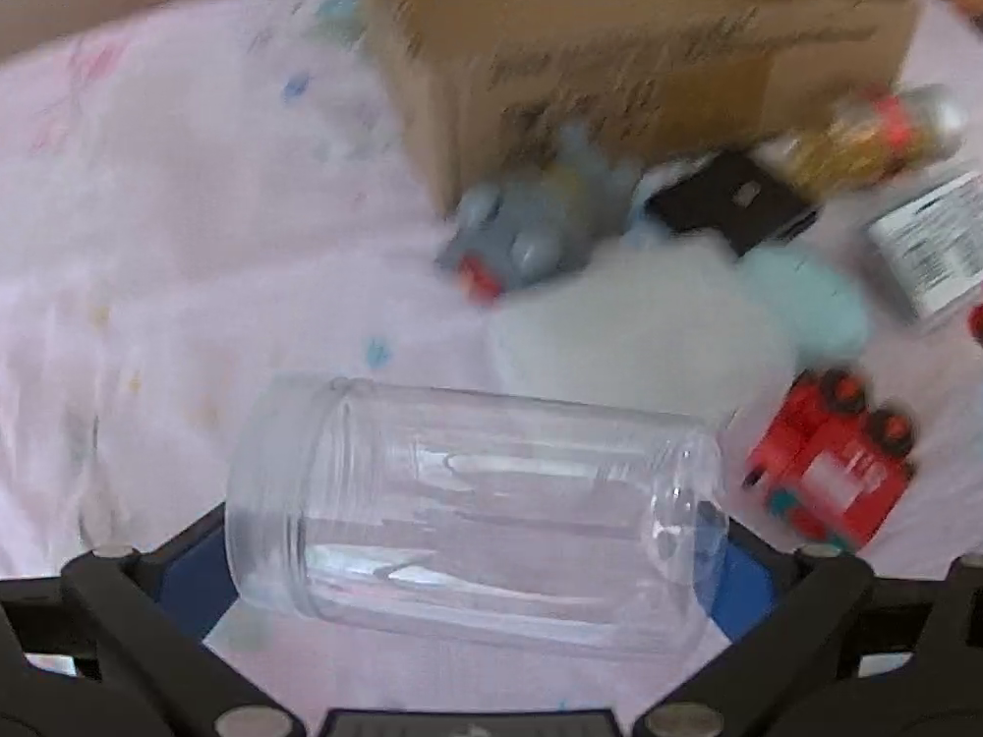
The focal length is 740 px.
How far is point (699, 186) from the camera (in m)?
0.300
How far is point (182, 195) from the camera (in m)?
0.312
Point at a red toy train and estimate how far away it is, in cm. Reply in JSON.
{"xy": [830, 468], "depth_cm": 20.3}
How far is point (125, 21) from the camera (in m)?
0.427
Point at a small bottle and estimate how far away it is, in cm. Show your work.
Position in the image: (392, 508)
Endpoints: (462, 637), (489, 395)
Size in the image = √((489 − 462)² + (637 − 395)²) = 244 px
True size ≈ 4.1 cm
Distance = focal length × true size / size in the image = 740 × 4.1 / 244 = 12.4 cm
